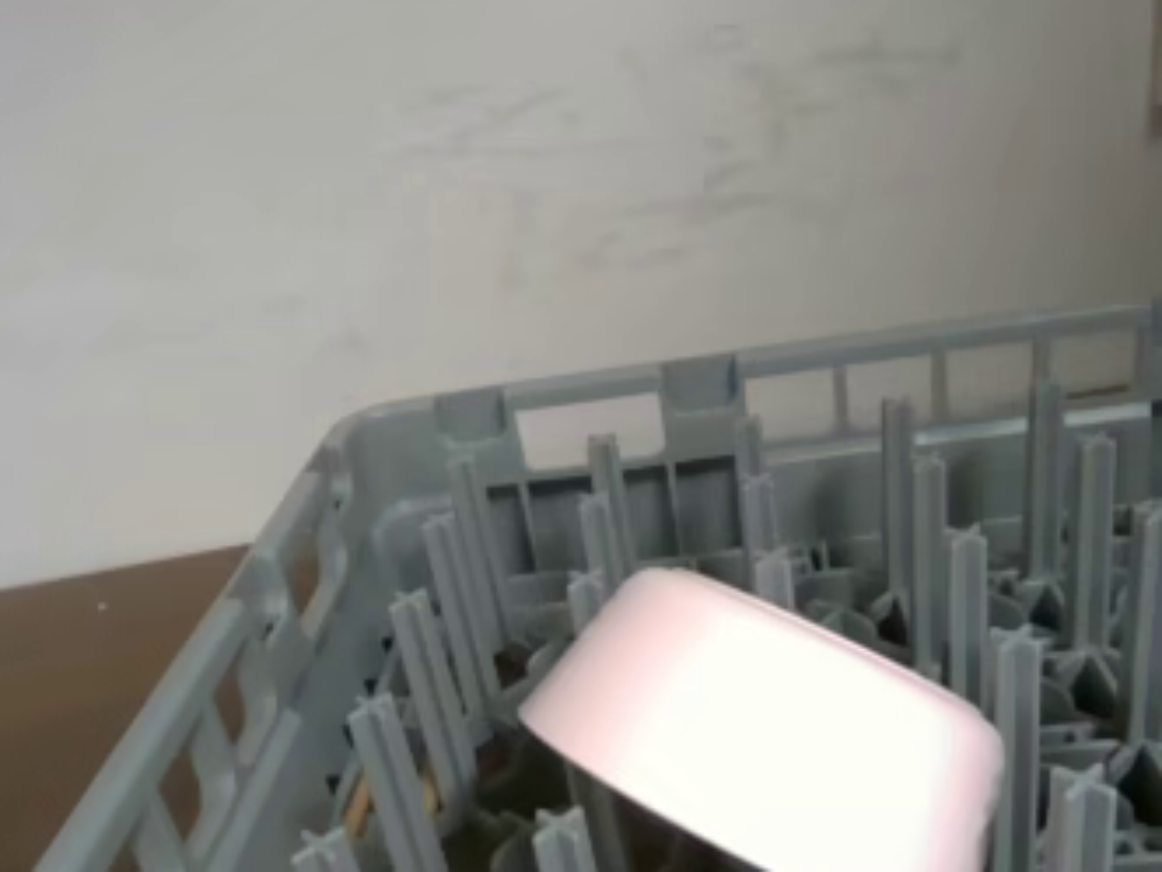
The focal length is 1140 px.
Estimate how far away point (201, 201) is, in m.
0.556
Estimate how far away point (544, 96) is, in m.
0.545
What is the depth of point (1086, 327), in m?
0.443
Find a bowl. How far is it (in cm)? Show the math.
Pixel: (757, 726)
Endpoints: (578, 642), (985, 845)
Size in the image = sqrt((985 - 578)^2 + (845 - 642)^2) = 455 px
Actual size: about 10.3 cm
Depth = focal length * actual size / size in the image = 1140 * 10.3 / 455 = 25.8 cm
